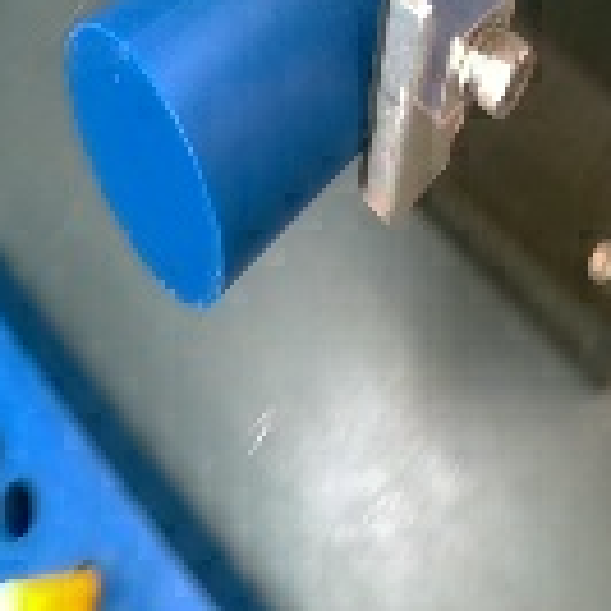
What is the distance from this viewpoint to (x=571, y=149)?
300 mm

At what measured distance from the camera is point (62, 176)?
14.91 inches

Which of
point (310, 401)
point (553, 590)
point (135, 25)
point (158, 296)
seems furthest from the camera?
point (158, 296)

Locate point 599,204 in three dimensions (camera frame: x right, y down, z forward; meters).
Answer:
(0.118, -0.031, 0.294)

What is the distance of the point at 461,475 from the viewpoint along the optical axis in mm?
302

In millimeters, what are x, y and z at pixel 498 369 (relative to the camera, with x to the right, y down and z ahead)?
(80, 19, 304)

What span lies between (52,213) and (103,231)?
33mm

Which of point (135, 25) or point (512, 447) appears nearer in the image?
point (135, 25)

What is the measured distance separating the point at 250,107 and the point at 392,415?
0.216 meters

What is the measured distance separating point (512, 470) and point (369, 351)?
0.225 ft

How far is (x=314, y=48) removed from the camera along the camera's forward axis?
11.8cm

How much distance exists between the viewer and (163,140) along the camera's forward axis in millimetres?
108

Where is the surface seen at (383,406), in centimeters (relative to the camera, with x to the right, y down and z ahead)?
(3.3, 3.2, 31.5)

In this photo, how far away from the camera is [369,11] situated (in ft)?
0.412

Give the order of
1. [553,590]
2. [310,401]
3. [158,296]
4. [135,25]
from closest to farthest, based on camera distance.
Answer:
[135,25], [553,590], [310,401], [158,296]

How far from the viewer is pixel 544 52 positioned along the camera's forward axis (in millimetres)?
308

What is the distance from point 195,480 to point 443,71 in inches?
9.87

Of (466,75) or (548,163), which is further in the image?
(548,163)

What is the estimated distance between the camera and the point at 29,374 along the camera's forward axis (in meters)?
0.308

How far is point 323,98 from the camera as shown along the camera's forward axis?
4.74 inches

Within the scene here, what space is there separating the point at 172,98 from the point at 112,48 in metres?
0.013

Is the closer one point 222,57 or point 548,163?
point 222,57

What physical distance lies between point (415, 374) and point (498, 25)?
21.1cm
